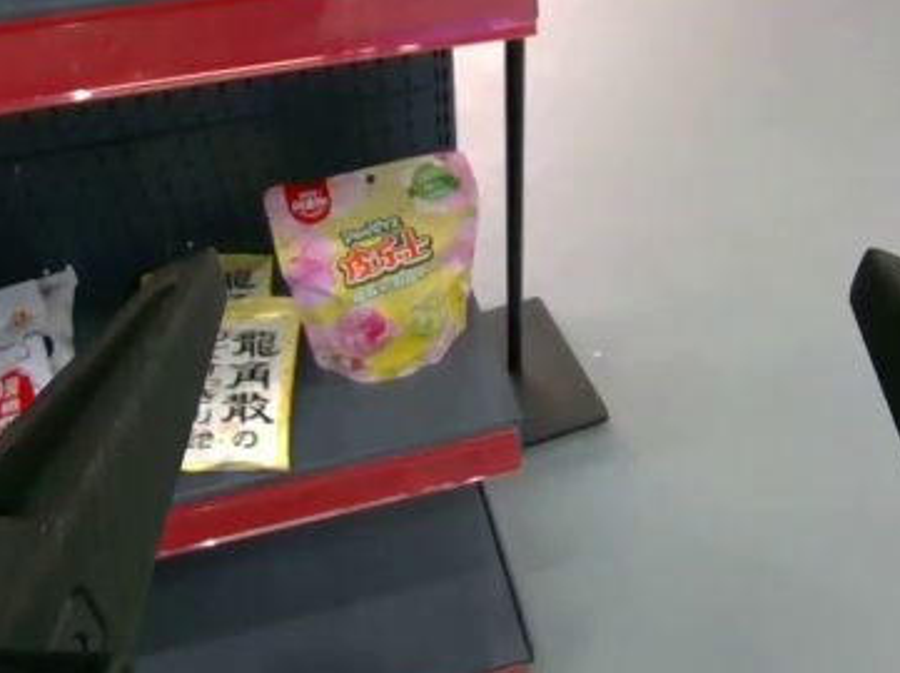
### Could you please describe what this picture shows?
A gripper's dark, open jaws frame a view of a store-style shelf holding several colourful snack or candy bags, with a pale grey floor to the right.

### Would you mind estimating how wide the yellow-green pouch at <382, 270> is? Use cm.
16.1 centimeters

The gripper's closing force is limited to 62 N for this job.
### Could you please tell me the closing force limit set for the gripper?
62 N

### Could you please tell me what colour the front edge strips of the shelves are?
Red

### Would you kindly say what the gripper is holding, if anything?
The gripper does not appear to be holding anything, as its jaws are open and apart.

